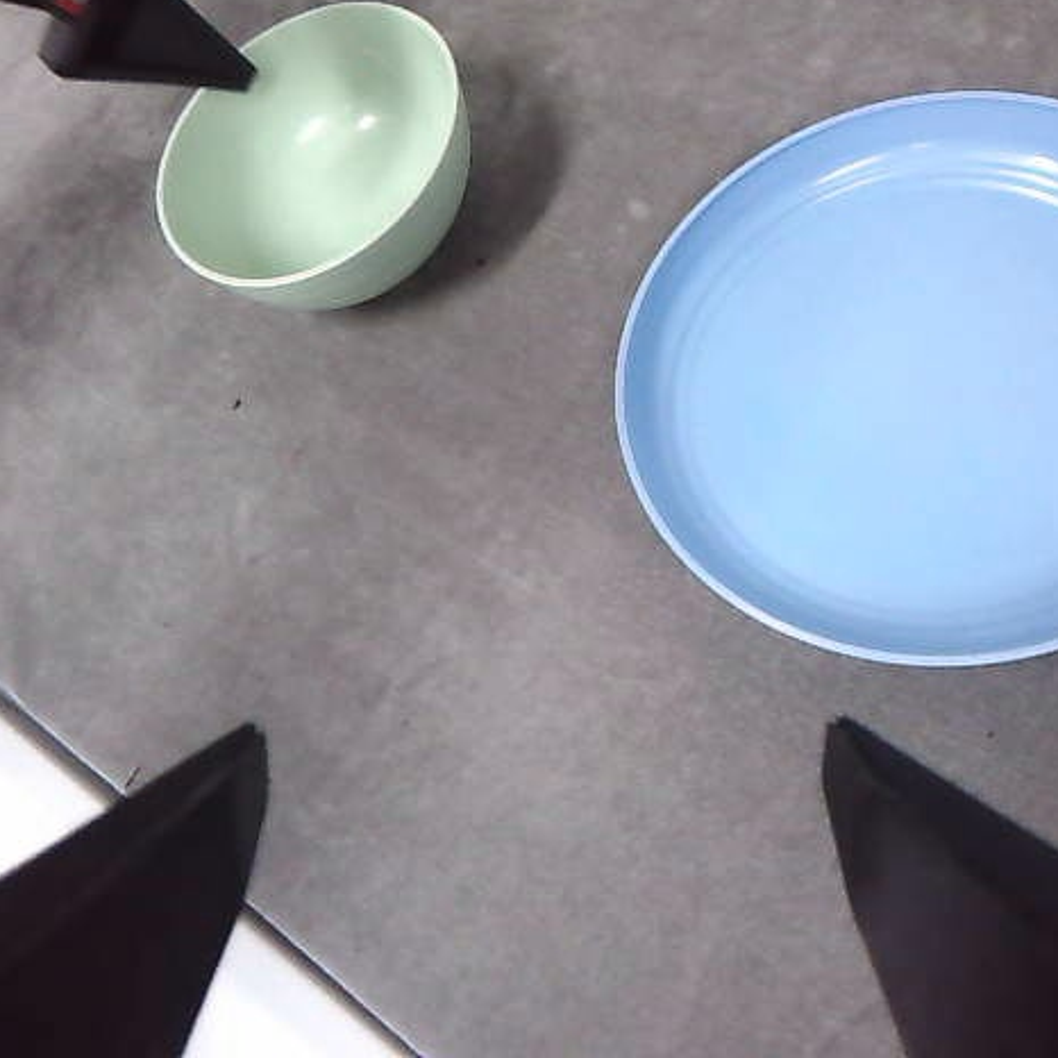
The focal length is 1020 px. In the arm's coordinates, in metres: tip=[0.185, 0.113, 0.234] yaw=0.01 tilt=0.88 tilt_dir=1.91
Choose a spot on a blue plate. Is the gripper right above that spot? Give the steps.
Blue plate: pixel (938, 355)
Where the gripper would land: (804, 905)
Error right in the picture ~ 0.065 m
Error up in the picture ~ 0.173 m
Picture right, in the arm's axes = (cos(yaw), sin(yaw)) = (cos(0.01), sin(0.01)) = (1.000, 0.010)
Picture up, in the arm's axes = (-sin(yaw), cos(yaw)) = (-0.010, 1.000)
Move = error right * picture right + error up * picture up = 0.065 * (1.000, 0.010) + 0.173 * (-0.010, 1.000) = (0.063, 0.174) m
Goal = tip + move = (0.185, 0.113) + (0.063, 0.174) = (0.248, 0.287) m
Distance to move = sqrt(0.063**2 + 0.174**2) = 0.185 m
Lined up (within 0.02 m)? 0.185 >= 0.02, so no
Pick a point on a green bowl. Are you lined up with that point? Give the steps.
Green bowl: pixel (312, 185)
Where the gripper would land: (804, 905)
Error right in the picture ~ -0.182 m
Error up in the picture ~ 0.307 m
Picture right, in the arm's axes = (cos(yaw), sin(yaw)) = (cos(0.01), sin(0.01)) = (1.000, 0.010)
Picture up, in the arm's axes = (-sin(yaw), cos(yaw)) = (-0.010, 1.000)
Move = error right * picture right + error up * picture up = -0.182 * (1.000, 0.010) + 0.307 * (-0.010, 1.000) = (-0.185, 0.305) m
Goal = tip + move = (0.185, 0.113) + (-0.185, 0.305) = (0.000, 0.418) m
Distance to move = sqrt((-0.185)**2 + 0.305**2) = 0.357 m
Lined up (within 0.02 m)? 0.357 >= 0.02, so no
